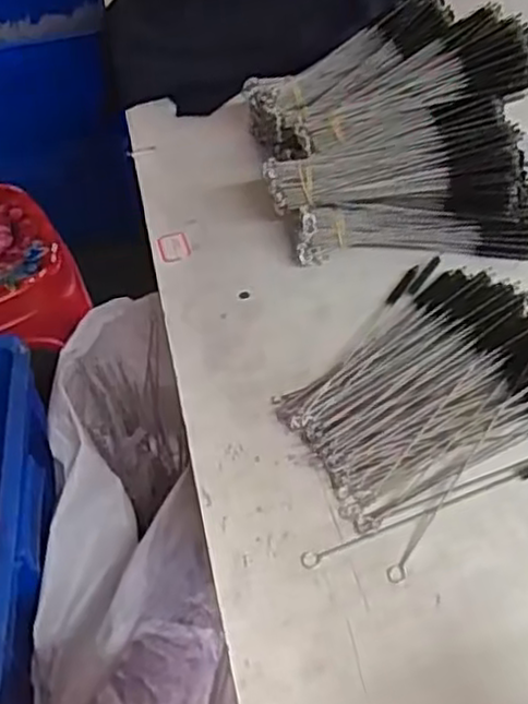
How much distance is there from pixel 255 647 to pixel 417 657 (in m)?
0.086

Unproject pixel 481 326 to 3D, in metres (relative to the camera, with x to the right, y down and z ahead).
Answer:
(0.154, -0.018, 0.541)

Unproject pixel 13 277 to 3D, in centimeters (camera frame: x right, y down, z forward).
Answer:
(-31.6, -9.5, 99.0)

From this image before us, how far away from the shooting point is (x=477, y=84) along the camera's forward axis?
1.952 feet

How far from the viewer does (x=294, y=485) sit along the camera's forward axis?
49.7 cm

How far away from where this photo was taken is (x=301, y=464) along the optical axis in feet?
1.665

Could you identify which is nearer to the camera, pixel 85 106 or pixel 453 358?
pixel 453 358

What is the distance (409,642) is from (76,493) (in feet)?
1.412

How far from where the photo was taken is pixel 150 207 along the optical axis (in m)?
0.734

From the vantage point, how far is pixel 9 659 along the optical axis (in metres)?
0.654

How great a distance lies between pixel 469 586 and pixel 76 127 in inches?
55.38

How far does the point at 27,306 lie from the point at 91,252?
868 mm

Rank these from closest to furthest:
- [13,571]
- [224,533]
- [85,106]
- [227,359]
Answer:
[224,533], [227,359], [13,571], [85,106]

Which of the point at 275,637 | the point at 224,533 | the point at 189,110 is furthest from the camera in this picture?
the point at 189,110

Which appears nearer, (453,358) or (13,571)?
(453,358)

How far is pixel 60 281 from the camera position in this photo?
1.031 metres

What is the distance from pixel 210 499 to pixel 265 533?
0.044 meters

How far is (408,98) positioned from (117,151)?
1.143 meters

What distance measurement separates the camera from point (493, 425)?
0.501m

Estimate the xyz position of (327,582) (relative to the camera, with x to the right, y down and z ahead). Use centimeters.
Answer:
(3.7, 13.1, 44.8)

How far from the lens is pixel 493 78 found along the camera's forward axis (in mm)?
592

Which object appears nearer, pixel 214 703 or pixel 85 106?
pixel 214 703

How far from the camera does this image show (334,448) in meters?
0.497
